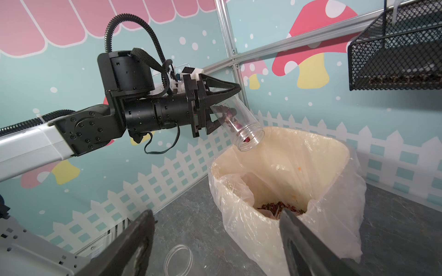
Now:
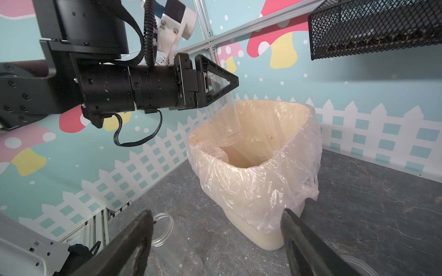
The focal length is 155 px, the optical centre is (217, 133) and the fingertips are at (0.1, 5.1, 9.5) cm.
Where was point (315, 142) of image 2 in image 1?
[357, 192]
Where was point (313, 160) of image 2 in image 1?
[355, 213]
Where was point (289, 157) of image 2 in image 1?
[327, 211]
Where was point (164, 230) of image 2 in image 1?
[183, 267]
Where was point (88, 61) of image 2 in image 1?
[130, 99]
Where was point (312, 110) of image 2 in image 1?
[351, 151]
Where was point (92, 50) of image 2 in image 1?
[135, 92]
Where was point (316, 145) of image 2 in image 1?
[359, 195]
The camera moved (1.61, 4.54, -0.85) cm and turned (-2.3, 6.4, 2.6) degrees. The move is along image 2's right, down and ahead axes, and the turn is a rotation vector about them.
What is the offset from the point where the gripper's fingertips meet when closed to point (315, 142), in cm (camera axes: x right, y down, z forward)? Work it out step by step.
Match in image 1: (357, 192)
Lens distortion: small, but non-square pixels can throw off triangulation
Depth by eye ≈ 25.2 cm
Right of the camera ≈ 16.1 cm
Down from the camera ≈ 1.4 cm
From the fingertips = (right, down, depth) - fingertips = (16.1, 1.4, 25.2) - (0.1, 5.1, 9.5) = (16.0, -3.7, 15.7) cm
Is that point where the fingertips would close? no
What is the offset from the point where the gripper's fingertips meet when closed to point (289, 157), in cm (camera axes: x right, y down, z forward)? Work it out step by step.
Match in image 1: (327, 211)
Lens distortion: small
Without the rotation = (327, 211) rotated by (2.3, -6.4, -2.6) degrees = (304, 194)
Disparity in y = 194 - 157 = 37 px
Pixels from centre = 194 - 133 = 61 px
Depth = (focal length * move down - pixels from centre * move ahead) / disparity = (155 * 4.54 - 61 * (-0.85)) / 37 = (703.7 - (-51.85)) / 37 = 755.55 / 37 = 20.4 cm
Right of the camera ≈ 9.5 cm
Down from the camera ≈ 2.9 cm
From the fingertips = (right, down, depth) - fingertips = (9.5, 2.9, 20.4) - (0.1, 5.1, 9.5) = (9.4, -2.2, 10.9) cm
Is that point where the fingertips would close? no
